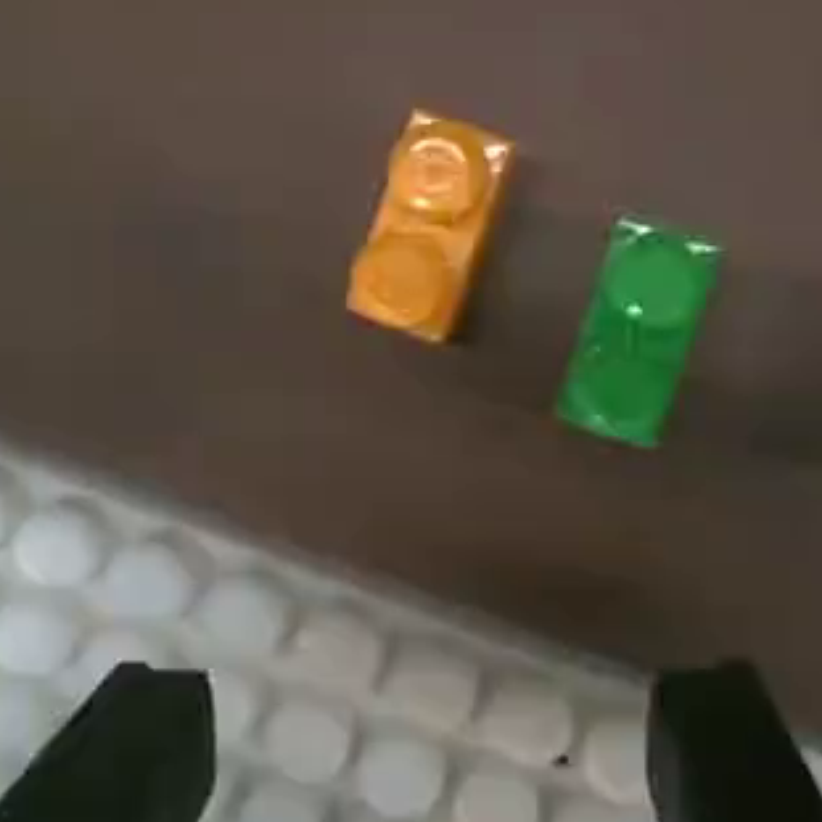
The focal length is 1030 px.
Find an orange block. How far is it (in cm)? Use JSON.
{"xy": [426, 228], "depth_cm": 29.0}
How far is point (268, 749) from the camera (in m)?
0.32
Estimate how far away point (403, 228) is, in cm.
29.1
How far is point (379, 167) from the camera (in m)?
0.33
